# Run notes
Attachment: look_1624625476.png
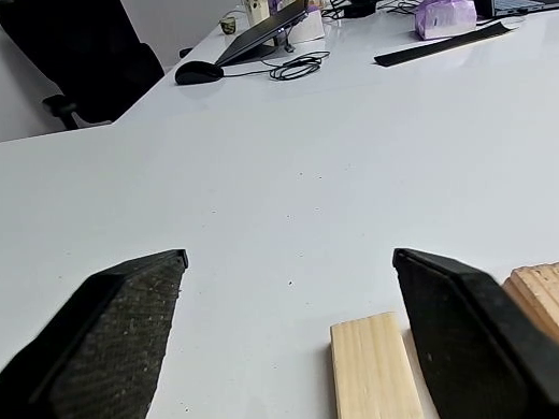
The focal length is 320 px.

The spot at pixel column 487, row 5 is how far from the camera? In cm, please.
73.7 cm
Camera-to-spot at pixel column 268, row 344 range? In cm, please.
19.1 cm
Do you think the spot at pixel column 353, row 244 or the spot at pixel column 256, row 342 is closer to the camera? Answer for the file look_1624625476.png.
The spot at pixel column 256, row 342
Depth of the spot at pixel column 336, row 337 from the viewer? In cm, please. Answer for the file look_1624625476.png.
16.0 cm
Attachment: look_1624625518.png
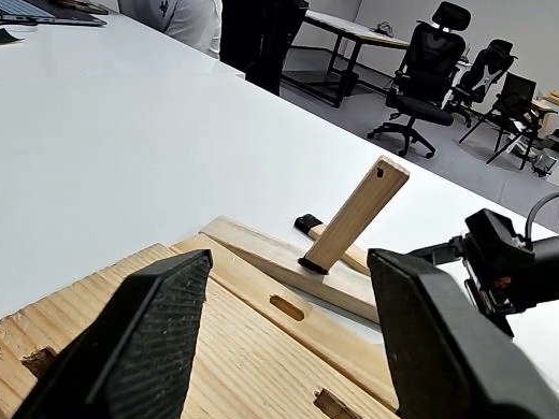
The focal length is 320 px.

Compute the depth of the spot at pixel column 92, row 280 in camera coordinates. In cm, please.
21.8 cm
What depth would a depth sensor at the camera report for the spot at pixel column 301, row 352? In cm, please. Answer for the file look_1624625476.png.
18.3 cm
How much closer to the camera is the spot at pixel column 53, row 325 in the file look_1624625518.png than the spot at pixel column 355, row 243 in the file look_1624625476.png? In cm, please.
6.6 cm
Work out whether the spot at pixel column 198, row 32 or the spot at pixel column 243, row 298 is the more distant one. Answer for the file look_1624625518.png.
The spot at pixel column 198, row 32
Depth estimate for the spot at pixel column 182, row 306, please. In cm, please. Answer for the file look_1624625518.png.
7.7 cm
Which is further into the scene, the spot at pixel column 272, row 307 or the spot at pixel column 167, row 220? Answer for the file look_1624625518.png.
The spot at pixel column 167, row 220
